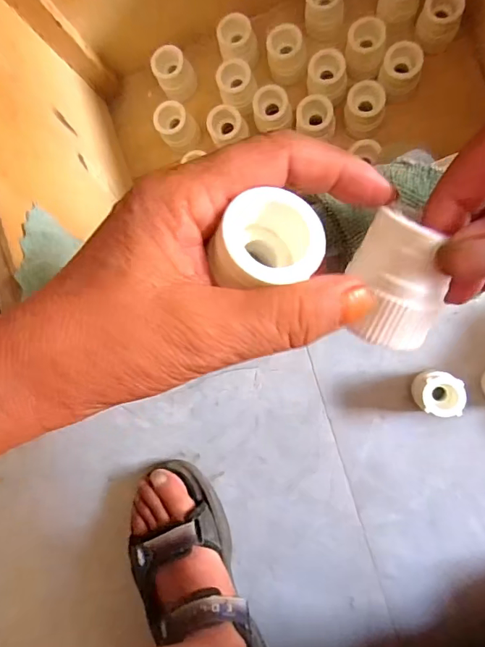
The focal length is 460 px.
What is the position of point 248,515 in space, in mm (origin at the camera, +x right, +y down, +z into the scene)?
(6, 201, 487)

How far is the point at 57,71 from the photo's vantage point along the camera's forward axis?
16.23 inches

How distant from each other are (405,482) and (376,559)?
0.274ft

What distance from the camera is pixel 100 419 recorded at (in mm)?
523

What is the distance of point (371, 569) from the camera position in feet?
1.532

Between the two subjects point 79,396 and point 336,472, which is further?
point 336,472

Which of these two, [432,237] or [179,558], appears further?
[179,558]

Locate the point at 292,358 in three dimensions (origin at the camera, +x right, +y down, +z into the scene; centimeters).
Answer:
(5.1, 3.6, 47.8)

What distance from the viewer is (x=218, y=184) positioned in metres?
0.144

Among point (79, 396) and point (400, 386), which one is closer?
point (79, 396)

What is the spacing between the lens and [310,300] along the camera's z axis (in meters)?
0.139

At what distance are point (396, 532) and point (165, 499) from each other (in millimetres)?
232

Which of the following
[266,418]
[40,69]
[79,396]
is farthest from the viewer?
[266,418]

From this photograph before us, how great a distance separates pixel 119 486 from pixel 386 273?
0.452 metres

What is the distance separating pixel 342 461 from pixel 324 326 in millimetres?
366

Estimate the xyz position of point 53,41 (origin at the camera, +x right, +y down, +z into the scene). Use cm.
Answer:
(-16.6, -24.7, 40.8)

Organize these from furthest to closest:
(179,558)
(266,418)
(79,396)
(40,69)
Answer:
(266,418)
(179,558)
(40,69)
(79,396)

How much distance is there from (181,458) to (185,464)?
0.055 feet

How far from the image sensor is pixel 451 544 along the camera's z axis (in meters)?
0.446

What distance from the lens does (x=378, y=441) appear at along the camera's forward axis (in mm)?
465

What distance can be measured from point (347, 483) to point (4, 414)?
40.5cm

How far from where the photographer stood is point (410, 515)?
456mm

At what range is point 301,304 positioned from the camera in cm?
13.8
